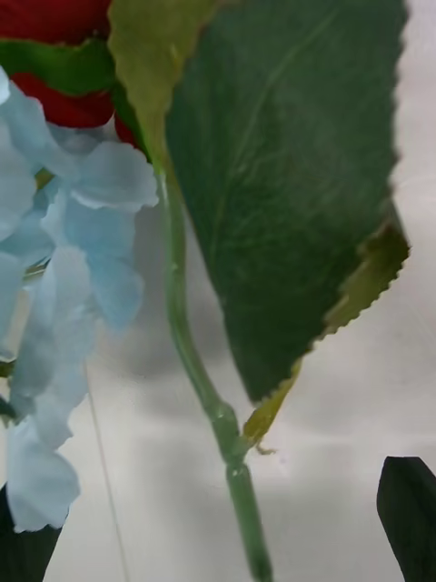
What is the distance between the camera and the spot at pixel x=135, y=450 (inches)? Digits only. 5.4
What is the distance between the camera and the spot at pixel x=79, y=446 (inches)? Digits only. 5.5
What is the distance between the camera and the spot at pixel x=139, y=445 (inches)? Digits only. 5.3
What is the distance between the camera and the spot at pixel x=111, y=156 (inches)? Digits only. 3.7
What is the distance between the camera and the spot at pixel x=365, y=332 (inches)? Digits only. 4.5
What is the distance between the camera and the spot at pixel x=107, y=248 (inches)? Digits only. 3.8
